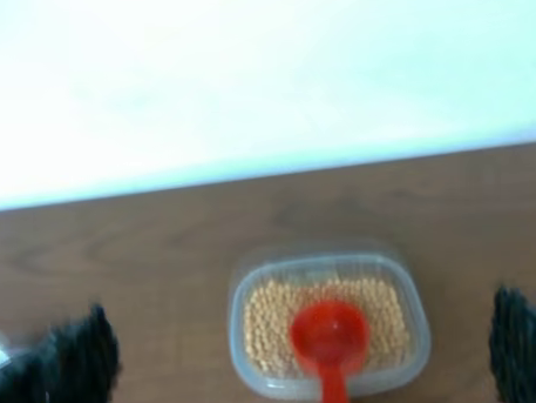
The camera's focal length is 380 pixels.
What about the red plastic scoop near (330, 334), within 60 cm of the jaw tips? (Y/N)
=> Y
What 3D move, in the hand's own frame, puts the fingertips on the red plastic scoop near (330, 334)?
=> 3.2 cm to the right, 16.3 cm down and 16.8 cm forward
